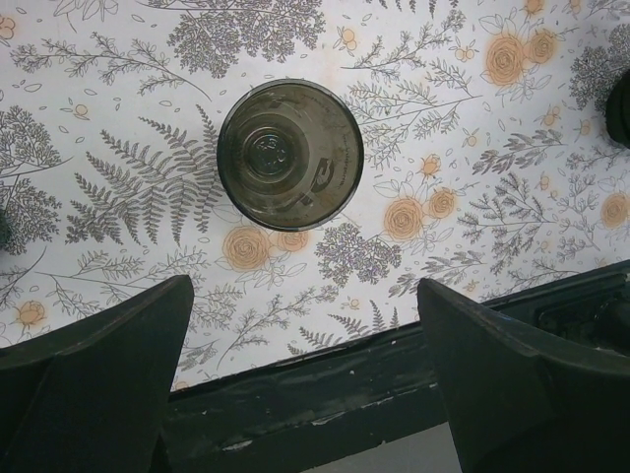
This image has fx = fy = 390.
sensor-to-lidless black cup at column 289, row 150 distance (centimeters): 31.8
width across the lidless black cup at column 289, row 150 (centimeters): 8.8
